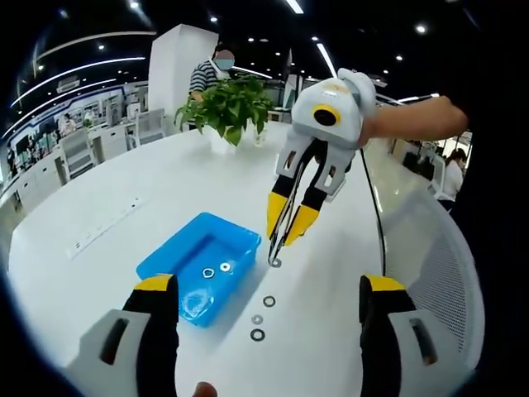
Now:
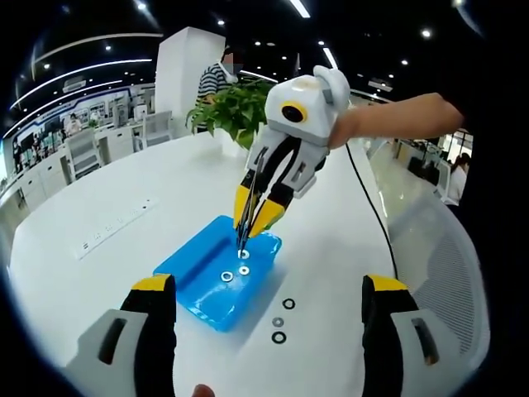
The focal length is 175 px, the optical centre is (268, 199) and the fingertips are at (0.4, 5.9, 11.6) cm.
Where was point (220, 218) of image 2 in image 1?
[202, 215]
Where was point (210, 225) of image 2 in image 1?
[192, 222]
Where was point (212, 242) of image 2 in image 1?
[195, 239]
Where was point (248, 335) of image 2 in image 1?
[227, 331]
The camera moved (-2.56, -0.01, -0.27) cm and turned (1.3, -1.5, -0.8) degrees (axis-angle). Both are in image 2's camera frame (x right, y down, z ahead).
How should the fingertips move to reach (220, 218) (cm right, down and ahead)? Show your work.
In image 1: (202, 215)
Lens distortion: too large to triangulate
Estimated depth ≈ 30.2 cm
Right of the camera ≈ -8.5 cm
Down from the camera ≈ 3.5 cm
Offset = (right, down, depth) - fingertips = (-8.5, 3.5, 30.2) - (0.4, 5.9, 11.6) = (-8.9, -2.4, 18.6) cm
Between the fingers? no
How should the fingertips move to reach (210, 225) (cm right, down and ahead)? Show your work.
In image 1: (192, 222)
Lens distortion: too large to triangulate
Estimated depth ≈ 28.0 cm
Right of the camera ≈ -9.7 cm
Down from the camera ≈ 4.4 cm
Offset = (right, down, depth) - fingertips = (-9.7, 4.4, 28.0) - (0.4, 5.9, 11.6) = (-10.1, -1.5, 16.4) cm
Between the fingers? no
